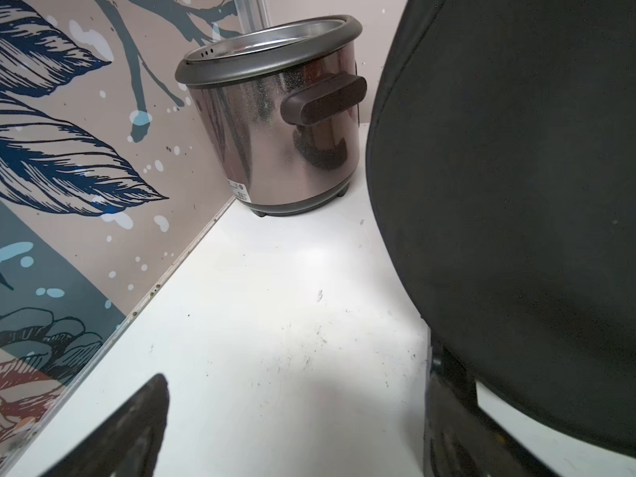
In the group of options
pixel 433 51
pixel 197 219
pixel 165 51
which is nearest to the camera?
pixel 433 51

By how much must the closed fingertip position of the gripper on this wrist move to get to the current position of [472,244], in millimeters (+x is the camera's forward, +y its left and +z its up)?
(43, -84, 46)

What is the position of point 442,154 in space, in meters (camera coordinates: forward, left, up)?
(0.126, -0.056, 0.036)

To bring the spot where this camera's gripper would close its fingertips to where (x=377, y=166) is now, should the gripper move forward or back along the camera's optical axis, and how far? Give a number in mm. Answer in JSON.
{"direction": "forward", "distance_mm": 52}

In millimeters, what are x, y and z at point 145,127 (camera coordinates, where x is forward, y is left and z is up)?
(333, 230, 139)

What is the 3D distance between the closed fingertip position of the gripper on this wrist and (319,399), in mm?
119

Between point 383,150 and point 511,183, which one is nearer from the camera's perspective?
point 511,183

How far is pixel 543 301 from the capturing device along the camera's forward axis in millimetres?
139

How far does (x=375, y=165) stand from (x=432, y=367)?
13.0 centimetres

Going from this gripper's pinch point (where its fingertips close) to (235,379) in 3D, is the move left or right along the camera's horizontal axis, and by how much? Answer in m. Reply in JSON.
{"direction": "left", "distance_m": 0.060}

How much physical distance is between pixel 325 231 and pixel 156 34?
1.086ft

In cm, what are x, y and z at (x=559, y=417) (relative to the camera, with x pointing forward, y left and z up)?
(16.5, -13.5, -9.4)

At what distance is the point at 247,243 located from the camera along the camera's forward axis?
331mm

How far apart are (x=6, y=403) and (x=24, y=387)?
0.015 m

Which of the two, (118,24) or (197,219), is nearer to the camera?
(118,24)

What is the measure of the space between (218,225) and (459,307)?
310 millimetres

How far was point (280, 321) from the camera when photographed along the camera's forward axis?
247mm

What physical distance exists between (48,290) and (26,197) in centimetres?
9.1

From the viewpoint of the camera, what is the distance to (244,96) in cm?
23.4

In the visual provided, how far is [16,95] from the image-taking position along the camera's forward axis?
8.57 inches

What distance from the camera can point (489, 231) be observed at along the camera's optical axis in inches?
5.22

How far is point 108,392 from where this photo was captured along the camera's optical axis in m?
0.221

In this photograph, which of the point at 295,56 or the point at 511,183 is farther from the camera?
the point at 295,56

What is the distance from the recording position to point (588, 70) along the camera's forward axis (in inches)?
3.73

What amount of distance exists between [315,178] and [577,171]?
22.1 cm

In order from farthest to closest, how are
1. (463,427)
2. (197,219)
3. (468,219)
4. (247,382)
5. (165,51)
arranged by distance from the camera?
(197,219)
(165,51)
(247,382)
(468,219)
(463,427)

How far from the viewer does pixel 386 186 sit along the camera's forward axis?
149mm
